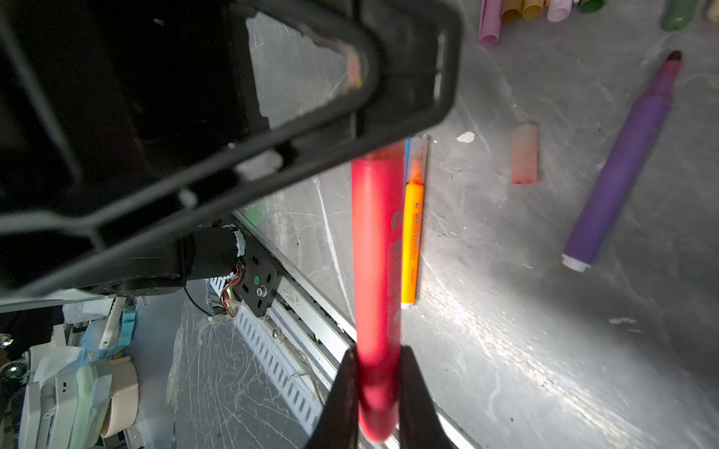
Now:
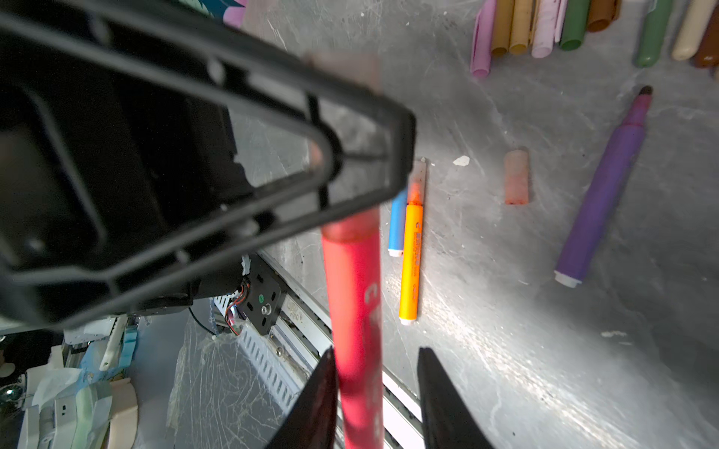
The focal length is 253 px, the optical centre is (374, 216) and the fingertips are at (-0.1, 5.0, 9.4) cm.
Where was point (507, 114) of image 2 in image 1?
[517, 86]
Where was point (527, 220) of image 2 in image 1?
[534, 200]
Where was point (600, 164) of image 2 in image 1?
[618, 139]
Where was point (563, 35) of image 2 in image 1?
out of view
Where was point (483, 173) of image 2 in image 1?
[488, 150]
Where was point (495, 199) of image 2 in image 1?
[501, 178]
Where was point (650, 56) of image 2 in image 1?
[682, 17]
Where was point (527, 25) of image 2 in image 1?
out of view
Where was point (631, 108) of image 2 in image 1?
[656, 77]
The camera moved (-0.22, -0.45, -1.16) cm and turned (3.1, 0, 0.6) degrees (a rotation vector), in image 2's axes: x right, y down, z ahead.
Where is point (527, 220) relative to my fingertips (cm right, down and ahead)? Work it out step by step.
Same point in image 1: (534, 200)
Lens distortion: small
Corrected for the turn = (534, 200) rotated by (-3.1, 0, -0.6) degrees = (534, 212)
Disparity in y = 212 - 220 = -8 px, too small to triangulate
Depth: about 18.7 cm
Right of the camera = (x - centre x) * depth / focal length = (527 - 374) * 18.7 / 253 = 11.3 cm
Down from the camera = (y - centre y) * depth / focal length = (220 - 216) * 18.7 / 253 = 0.3 cm
Offset = (right, down, depth) - fingertips = (11.3, 0.3, 18.7) - (-0.1, 5.0, 9.4) = (11.4, -4.7, 9.3) cm
Between the fingers? no
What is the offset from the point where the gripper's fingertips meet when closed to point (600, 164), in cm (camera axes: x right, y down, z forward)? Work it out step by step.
Same point in image 1: (618, 139)
Lens distortion: small
Corrected for the turn = (618, 139) rotated by (-3.1, 0, -0.6) degrees = (614, 151)
Disparity in x = 614 - 600 = 14 px
Pixels from centre = 614 - 374 = 240 px
Depth = (focal length * move right - pixels from centre * move ahead) / disparity = (253 * (-0.22) - 240 * (-1.16)) / 14 = (-55.66 - (-278.4)) / 14 = 222.74 / 14 = 15.9 cm
Right of the camera: about 14.2 cm
Down from the camera: about -3.1 cm
Offset = (right, down, depth) - fingertips = (14.2, -3.1, 15.9) - (-0.1, 5.0, 9.4) = (14.3, -8.1, 6.5) cm
Between the fingers? no
